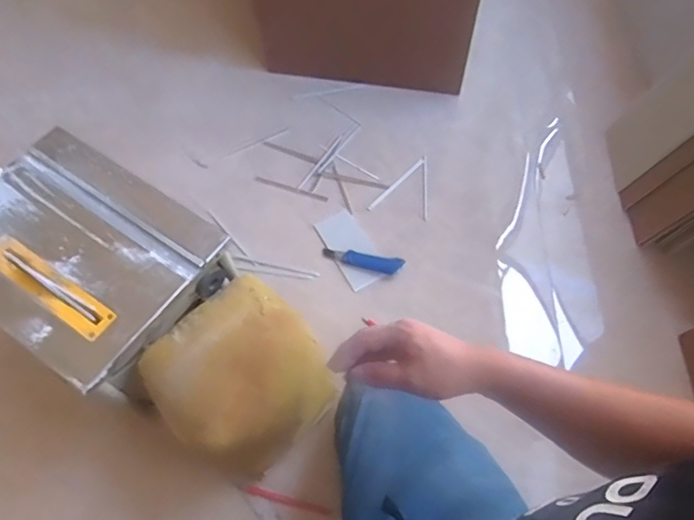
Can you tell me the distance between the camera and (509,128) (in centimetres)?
133.7

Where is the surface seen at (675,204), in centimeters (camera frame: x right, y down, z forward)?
(69.1, -11.7, 108.8)

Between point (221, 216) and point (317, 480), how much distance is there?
1.930ft

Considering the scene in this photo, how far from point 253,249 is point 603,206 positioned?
794 millimetres

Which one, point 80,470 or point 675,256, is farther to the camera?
point 675,256

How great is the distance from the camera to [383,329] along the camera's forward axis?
0.520 m

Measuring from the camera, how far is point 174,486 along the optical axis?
932 millimetres

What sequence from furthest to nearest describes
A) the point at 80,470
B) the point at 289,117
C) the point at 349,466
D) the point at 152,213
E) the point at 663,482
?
1. the point at 289,117
2. the point at 80,470
3. the point at 152,213
4. the point at 349,466
5. the point at 663,482

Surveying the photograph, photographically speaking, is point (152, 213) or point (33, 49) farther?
point (33, 49)

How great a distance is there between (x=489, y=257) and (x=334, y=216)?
1.168 feet

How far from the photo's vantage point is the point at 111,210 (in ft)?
2.813

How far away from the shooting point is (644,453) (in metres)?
0.451

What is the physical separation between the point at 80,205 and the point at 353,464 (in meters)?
0.594

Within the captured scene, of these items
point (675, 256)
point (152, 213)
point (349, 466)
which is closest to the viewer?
point (349, 466)

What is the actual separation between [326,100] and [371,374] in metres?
0.966

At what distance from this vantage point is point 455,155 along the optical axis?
132.8 cm

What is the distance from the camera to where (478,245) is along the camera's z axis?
116.2cm

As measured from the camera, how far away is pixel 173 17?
142.8cm

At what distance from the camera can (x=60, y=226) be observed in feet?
2.782

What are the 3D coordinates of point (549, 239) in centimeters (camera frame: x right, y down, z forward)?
(46.5, -4.7, 119.4)

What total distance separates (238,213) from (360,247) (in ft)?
0.929

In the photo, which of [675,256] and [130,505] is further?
[675,256]

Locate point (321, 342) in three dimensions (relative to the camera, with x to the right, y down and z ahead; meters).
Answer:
(-0.049, 0.163, 1.044)
